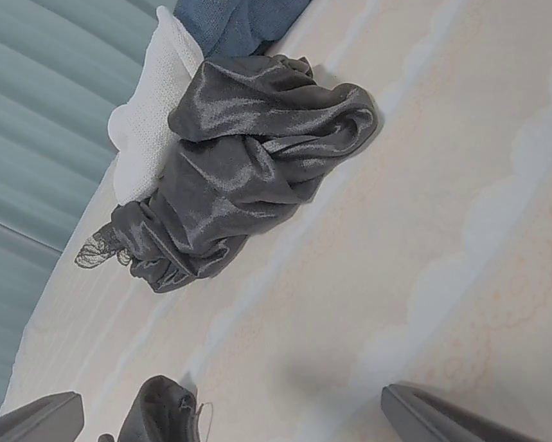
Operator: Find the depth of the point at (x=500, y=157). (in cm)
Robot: 10
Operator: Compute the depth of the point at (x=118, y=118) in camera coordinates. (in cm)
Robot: 26
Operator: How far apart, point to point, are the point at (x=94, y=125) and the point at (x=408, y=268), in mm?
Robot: 1534
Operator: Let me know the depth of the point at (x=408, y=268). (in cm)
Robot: 11
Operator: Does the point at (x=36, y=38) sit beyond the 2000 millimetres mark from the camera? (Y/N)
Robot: N.
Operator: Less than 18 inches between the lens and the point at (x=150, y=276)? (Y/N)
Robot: Y.
